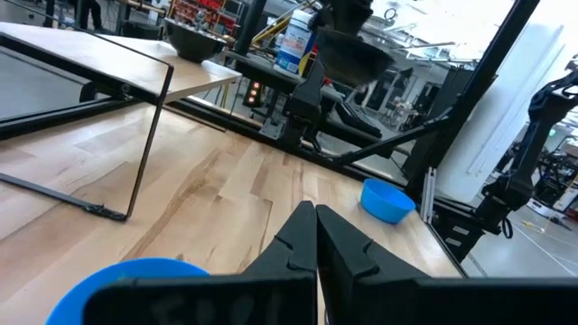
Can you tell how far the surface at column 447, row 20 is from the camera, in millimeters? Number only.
3663
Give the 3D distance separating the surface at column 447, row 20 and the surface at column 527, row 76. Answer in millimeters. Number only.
1515
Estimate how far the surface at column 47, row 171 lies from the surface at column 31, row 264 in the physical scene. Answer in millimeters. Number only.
174
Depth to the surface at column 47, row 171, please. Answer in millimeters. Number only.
399
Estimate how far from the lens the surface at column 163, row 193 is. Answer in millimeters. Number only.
454
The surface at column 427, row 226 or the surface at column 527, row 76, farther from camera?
surface at column 527, row 76
